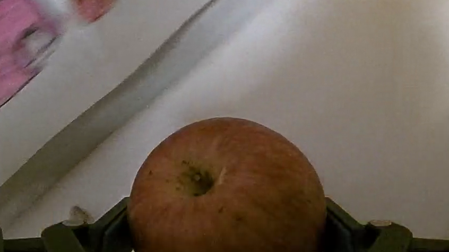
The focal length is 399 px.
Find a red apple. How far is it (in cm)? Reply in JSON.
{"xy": [227, 218], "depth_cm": 10.3}
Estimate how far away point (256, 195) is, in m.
0.105
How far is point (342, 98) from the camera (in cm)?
22.3
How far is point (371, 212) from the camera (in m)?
0.186
